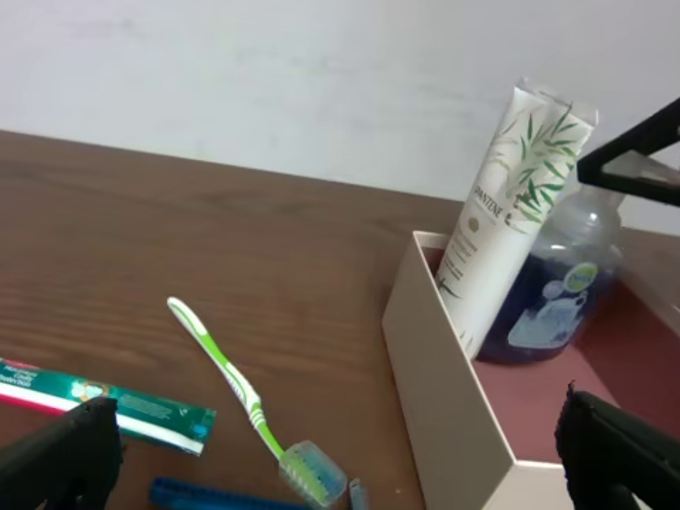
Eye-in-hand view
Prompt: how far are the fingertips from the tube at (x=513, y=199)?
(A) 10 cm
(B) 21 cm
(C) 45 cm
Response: B

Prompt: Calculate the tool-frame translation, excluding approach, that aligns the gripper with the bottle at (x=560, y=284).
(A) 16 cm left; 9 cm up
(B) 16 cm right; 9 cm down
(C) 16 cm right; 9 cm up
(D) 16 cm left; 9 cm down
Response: B

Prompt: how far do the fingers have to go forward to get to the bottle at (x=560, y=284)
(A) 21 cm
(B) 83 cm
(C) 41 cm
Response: A

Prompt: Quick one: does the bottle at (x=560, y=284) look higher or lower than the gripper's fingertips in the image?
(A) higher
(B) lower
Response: A

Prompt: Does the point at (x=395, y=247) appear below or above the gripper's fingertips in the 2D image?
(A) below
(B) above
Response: B

